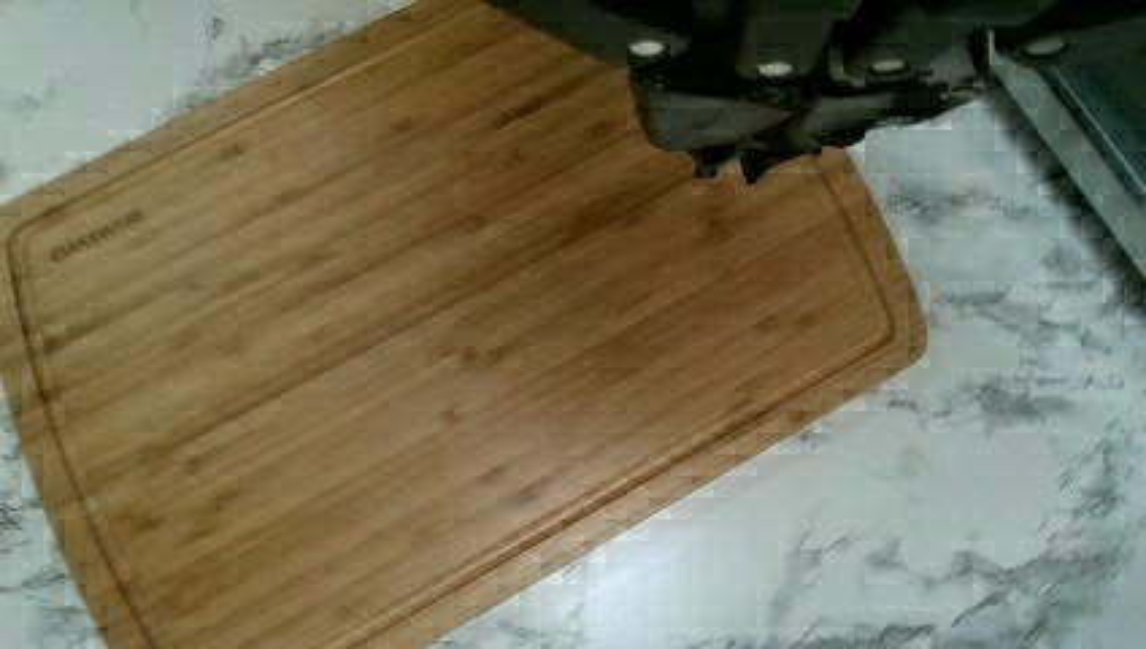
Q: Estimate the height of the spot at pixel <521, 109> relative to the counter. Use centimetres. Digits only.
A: 1.6
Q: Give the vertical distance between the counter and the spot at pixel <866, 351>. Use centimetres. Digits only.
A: 1.5
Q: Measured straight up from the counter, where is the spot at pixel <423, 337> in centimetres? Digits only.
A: 1.5
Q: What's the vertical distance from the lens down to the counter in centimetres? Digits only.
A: 41.8
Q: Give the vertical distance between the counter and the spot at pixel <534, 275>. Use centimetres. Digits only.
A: 1.6
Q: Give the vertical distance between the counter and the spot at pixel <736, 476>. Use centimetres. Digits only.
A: 0.0
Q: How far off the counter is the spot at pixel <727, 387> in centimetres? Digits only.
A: 1.5
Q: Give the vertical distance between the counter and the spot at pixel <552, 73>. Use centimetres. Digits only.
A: 1.6
